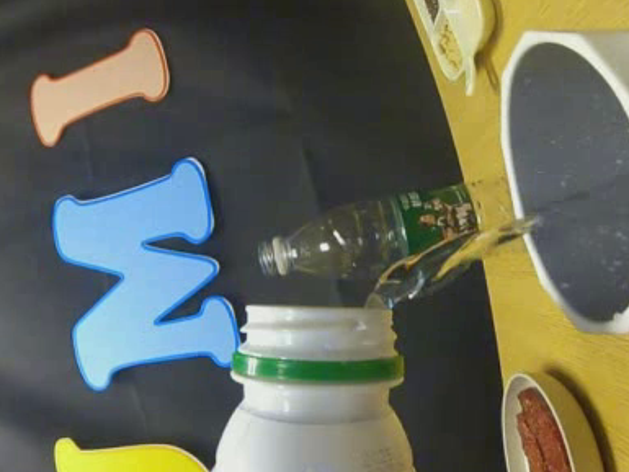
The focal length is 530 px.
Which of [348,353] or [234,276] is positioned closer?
[348,353]

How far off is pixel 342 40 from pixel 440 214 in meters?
0.61

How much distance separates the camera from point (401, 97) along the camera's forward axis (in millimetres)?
795

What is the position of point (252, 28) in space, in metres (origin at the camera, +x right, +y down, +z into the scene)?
(-0.104, -0.416, 0.859)

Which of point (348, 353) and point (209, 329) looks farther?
point (209, 329)

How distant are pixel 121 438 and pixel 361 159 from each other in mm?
622

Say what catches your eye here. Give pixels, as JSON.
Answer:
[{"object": "clear water bottle", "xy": [384, 234]}]

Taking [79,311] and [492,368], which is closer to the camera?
[492,368]

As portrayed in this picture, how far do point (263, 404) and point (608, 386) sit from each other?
27.2 centimetres

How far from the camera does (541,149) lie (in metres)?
0.13

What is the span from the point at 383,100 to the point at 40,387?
778 millimetres

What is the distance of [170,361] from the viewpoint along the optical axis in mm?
770

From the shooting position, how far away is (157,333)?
2.569 ft

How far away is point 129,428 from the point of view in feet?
2.49

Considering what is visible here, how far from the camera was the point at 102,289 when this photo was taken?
81.6 cm

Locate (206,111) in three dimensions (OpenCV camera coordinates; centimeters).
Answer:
(-17.2, -23.7, 84.5)

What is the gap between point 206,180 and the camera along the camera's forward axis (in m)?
0.82

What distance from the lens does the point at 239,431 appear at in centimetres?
10.4
